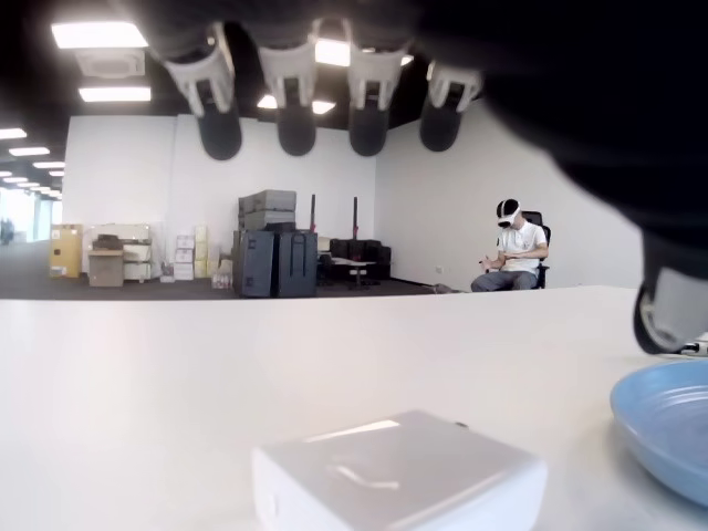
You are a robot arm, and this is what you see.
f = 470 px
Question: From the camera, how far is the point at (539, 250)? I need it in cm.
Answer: around 376.7 centimetres

